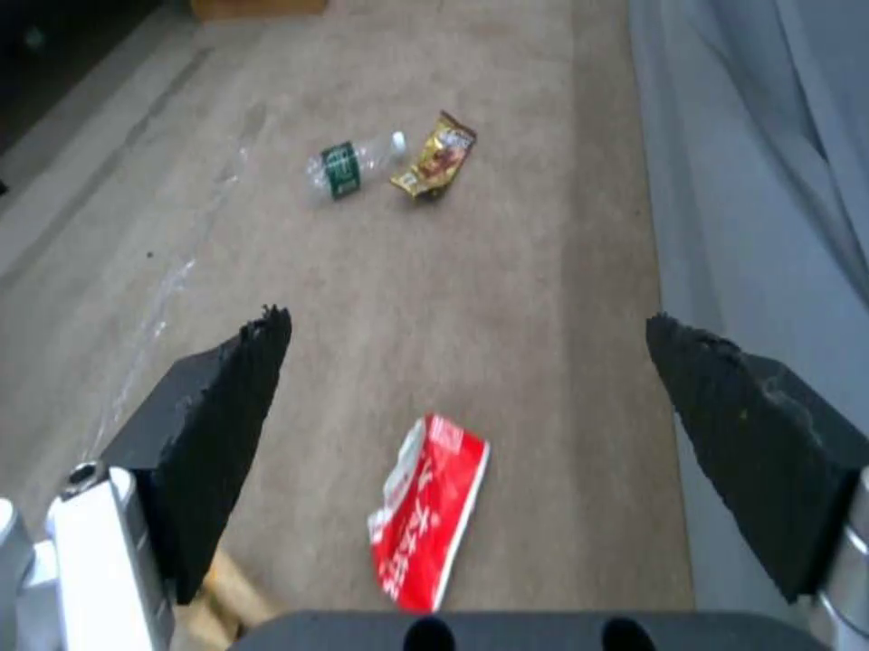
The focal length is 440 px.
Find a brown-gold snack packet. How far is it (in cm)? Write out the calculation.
Location: (451, 141)
Edge pixels: (423, 149), (455, 174)
Apparent size = sqrt((455 - 423)^2 + (174 - 149)^2) = 41 px
True size ≈ 7.6 cm
Distance = focal length * true size / apparent size = 440 * 7.6 / 41 = 81.6 cm
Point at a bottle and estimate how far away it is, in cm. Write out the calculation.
Location: (345, 165)
Edge pixels: (310, 185), (404, 138)
Apparent size = sqrt((404 - 310)^2 + (185 - 138)^2) = 105 px
True size ≈ 17.9 cm
Distance = focal length * true size / apparent size = 440 * 17.9 / 105 = 75.0 cm
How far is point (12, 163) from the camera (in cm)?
100.6
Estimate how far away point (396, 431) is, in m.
0.543
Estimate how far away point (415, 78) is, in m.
0.984
